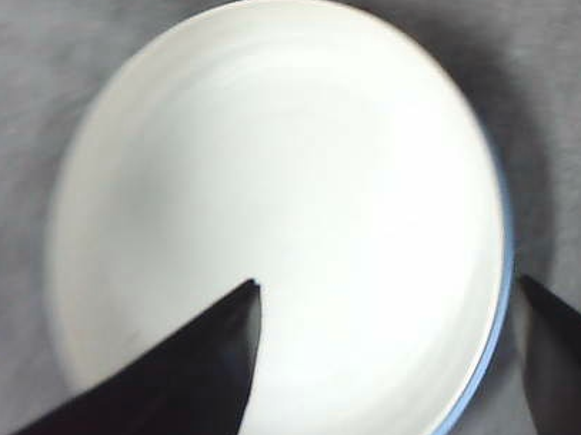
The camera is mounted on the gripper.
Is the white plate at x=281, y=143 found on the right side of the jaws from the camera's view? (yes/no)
No
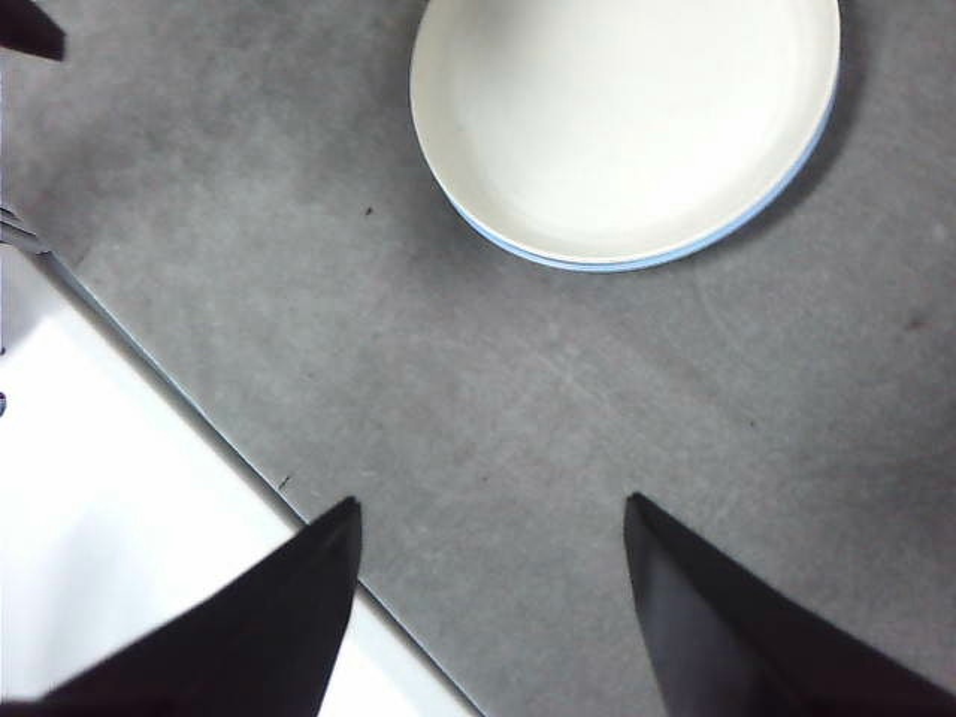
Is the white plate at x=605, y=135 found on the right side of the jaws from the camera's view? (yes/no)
Yes
